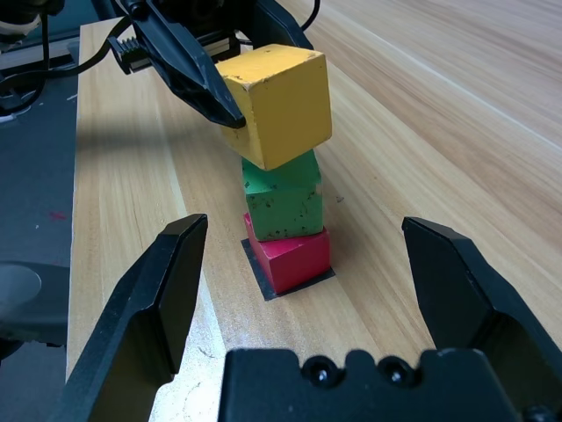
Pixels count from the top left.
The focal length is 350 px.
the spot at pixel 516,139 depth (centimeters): 29.6
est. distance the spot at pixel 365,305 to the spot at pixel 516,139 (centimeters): 21.3
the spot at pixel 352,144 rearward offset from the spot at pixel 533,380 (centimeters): 24.8
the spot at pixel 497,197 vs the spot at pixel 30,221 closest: spot at pixel 497,197
